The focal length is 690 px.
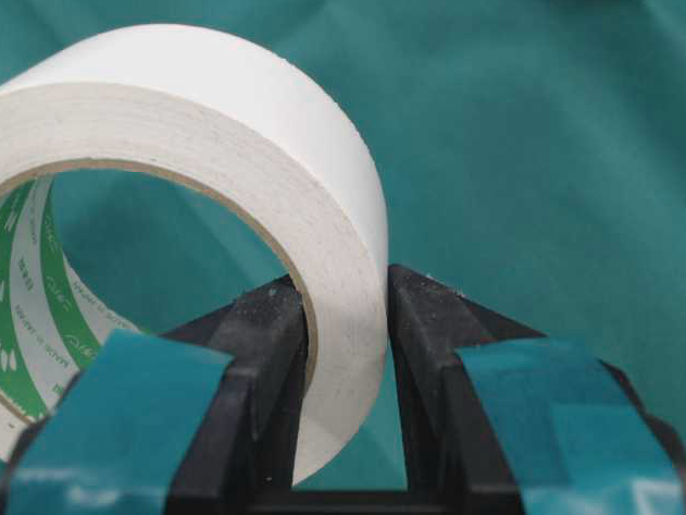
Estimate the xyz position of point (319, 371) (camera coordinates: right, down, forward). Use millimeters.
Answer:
(-5, 23, 138)

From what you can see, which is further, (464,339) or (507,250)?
(507,250)

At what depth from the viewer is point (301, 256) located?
0.123 meters

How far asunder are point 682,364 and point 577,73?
134 mm

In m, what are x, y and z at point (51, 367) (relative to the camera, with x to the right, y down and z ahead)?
(-0.071, 0.027, 0.168)

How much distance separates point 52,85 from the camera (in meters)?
0.106

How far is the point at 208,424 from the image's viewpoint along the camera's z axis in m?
0.075

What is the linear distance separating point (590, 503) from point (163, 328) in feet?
0.939

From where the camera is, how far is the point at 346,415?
0.145 meters

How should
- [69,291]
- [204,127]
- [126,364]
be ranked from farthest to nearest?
[69,291], [204,127], [126,364]

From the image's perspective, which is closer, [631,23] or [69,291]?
[69,291]

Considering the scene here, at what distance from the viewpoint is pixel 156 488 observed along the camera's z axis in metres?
0.065

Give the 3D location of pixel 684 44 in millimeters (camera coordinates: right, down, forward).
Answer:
(144, -90, 292)

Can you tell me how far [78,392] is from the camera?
7.9cm

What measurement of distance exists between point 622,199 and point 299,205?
227 mm

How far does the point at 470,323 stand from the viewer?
4.28 inches

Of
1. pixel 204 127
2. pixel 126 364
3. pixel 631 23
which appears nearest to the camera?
pixel 126 364

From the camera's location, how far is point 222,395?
8.0 cm

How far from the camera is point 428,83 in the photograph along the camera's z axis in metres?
0.312

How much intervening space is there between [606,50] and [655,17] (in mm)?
23

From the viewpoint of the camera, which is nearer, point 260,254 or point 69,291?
point 69,291

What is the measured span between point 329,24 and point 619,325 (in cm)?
18.7
